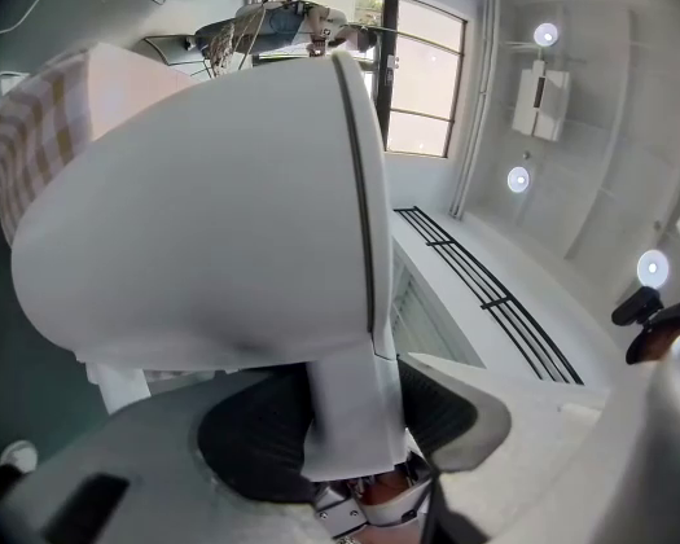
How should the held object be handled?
Grip firmly and move it slowly
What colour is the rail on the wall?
Black
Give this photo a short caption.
Gripper holding a white object indoors
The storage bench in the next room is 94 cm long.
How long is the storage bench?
94 cm
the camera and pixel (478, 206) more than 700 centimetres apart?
Nope.
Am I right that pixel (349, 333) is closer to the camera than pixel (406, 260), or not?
Yep.
